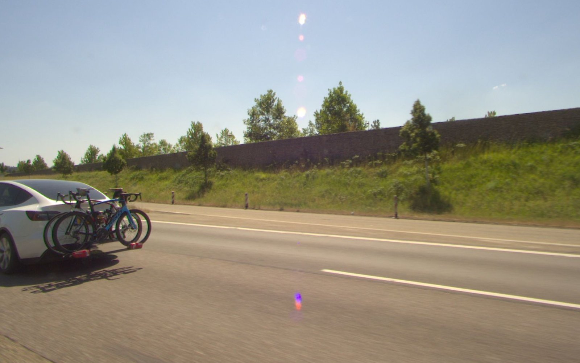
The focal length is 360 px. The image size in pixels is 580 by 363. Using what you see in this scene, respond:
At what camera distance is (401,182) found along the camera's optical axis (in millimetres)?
22876

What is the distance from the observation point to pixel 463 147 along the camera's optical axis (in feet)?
75.9

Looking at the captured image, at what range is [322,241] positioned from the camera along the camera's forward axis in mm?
9742

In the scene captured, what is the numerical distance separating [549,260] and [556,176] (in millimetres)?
14123

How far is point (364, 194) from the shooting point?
939 inches

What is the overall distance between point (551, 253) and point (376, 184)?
53.0 ft

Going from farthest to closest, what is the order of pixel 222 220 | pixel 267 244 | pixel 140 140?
pixel 140 140 > pixel 222 220 > pixel 267 244

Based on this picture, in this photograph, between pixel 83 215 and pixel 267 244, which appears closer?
pixel 83 215

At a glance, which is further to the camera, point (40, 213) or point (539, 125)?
point (539, 125)

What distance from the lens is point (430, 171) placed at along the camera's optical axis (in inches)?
887

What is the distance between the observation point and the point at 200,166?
41.9 m

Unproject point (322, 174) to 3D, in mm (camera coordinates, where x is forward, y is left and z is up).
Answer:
(28234, -2546, 562)

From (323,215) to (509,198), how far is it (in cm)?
960

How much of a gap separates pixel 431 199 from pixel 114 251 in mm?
18065

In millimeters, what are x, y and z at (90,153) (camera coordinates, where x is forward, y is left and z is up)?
(73472, 40651, 5589)

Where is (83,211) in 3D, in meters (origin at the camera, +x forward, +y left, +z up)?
(5.81, 3.33, -0.46)

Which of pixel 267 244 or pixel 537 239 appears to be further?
pixel 537 239

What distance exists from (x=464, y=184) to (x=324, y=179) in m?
10.2

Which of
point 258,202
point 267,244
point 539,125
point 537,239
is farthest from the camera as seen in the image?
point 258,202

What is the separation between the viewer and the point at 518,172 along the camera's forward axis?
19581 millimetres

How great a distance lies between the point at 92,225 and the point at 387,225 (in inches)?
411

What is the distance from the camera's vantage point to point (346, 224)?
14.1m

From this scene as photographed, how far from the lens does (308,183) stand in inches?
1100
